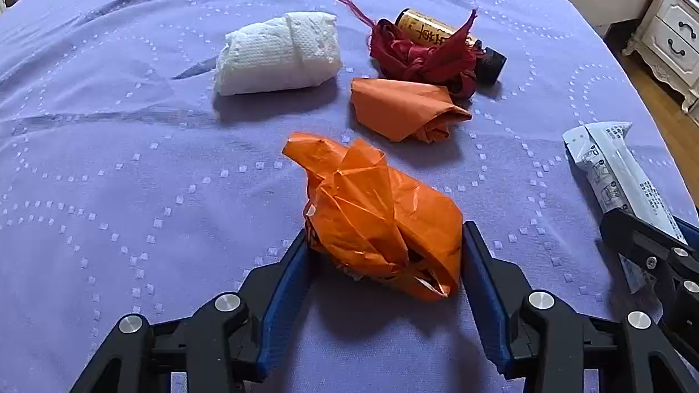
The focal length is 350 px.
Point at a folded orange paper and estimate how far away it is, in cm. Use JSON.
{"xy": [410, 107], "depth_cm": 15.1}
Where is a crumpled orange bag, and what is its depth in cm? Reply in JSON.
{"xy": [382, 216], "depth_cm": 9.6}
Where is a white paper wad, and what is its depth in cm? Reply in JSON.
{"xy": [281, 53], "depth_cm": 15.2}
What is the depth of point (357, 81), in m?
0.16
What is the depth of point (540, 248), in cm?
13.5
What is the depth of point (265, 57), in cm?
15.0
